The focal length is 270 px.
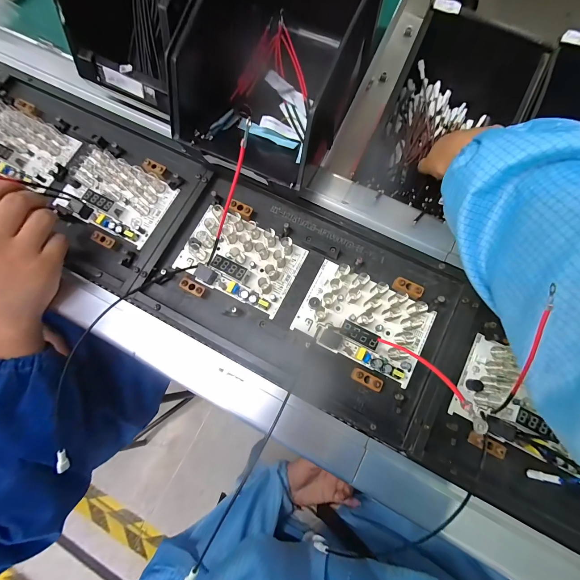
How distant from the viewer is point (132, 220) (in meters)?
0.334

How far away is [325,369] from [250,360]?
0.080m

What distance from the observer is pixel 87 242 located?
0.348 m

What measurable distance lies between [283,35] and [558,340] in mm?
430

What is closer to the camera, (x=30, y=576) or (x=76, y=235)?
(x=76, y=235)

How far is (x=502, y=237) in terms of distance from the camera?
0.215 metres

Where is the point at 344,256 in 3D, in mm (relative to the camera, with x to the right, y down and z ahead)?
(64, -39, 320)

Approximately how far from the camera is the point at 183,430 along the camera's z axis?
40.94 inches

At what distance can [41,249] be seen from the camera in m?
0.273

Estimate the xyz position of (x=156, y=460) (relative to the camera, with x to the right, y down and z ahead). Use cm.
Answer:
(-49.1, 62.6, 99.3)

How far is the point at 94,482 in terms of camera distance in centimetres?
90.2

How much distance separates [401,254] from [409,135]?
0.221 meters

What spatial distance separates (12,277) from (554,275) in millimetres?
447

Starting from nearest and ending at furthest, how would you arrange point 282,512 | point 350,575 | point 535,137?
1. point 535,137
2. point 350,575
3. point 282,512

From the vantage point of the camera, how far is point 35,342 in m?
0.307

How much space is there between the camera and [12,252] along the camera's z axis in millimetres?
259

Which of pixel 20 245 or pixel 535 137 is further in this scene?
pixel 20 245

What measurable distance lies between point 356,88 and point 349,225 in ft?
0.561

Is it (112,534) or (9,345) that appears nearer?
(9,345)

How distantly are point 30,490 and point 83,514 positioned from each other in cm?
96.0

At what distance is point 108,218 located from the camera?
335 millimetres

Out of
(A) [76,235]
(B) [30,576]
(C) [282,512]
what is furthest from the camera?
(B) [30,576]

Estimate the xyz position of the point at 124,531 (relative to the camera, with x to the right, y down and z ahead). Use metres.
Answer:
(-0.564, 0.821, 0.919)
